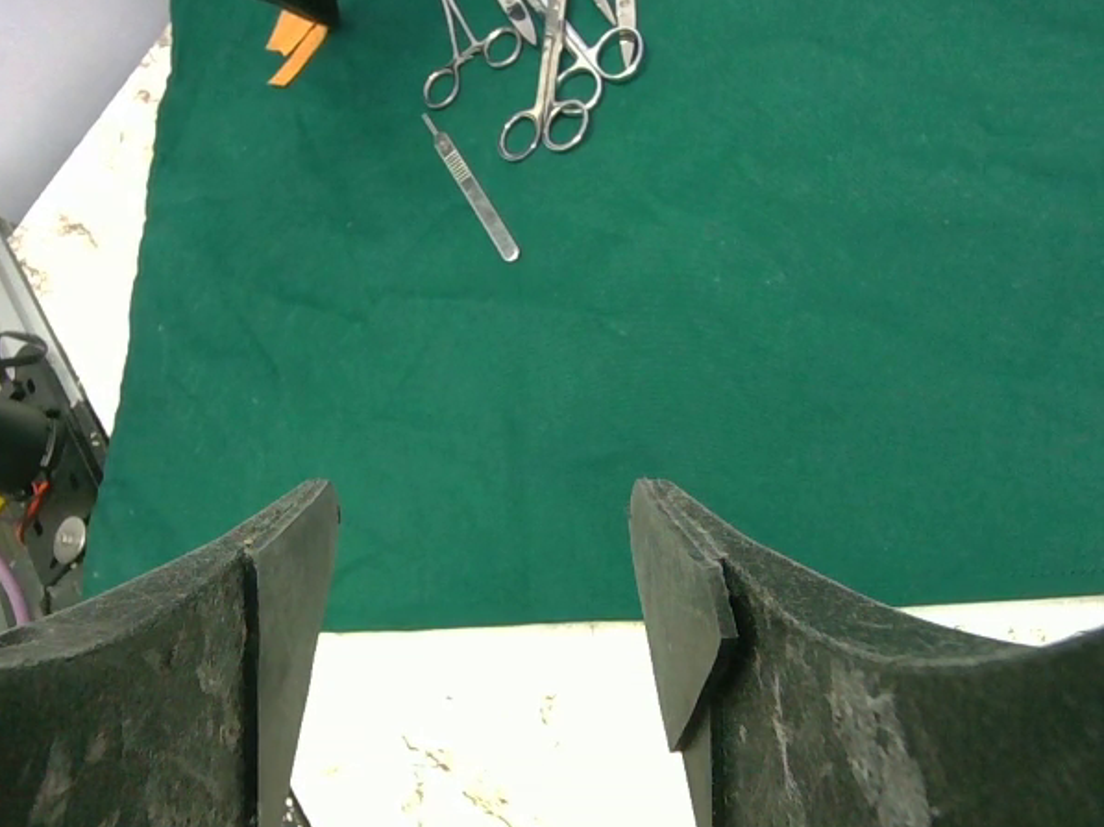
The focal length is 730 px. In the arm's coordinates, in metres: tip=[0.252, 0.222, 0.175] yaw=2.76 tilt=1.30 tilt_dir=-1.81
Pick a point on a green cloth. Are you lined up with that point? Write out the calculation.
Green cloth: pixel (801, 293)
Spot straight below the gripper: (680, 586)
Offset right in the image ~ 0.062 m
Offset up in the image ~ 0.110 m
Image right, in the arm's axes = (cos(yaw), sin(yaw)) = (cos(2.76), sin(2.76)) = (-0.928, 0.372)
Image up, in the arm's axes = (-sin(yaw), cos(yaw)) = (-0.372, -0.928)
Move = offset right * image right + offset up * image up = 0.062 * (-0.928, 0.372) + 0.110 * (-0.372, -0.928) = (-0.098, -0.079) m
Target = tip + move = (0.252, 0.222) + (-0.098, -0.079) = (0.154, 0.143) m
Distance to move = sqrt((-0.098)**2 + (-0.079)**2) = 0.126 m
Lined up (within 0.02 m)? 0.126 >= 0.02, so no
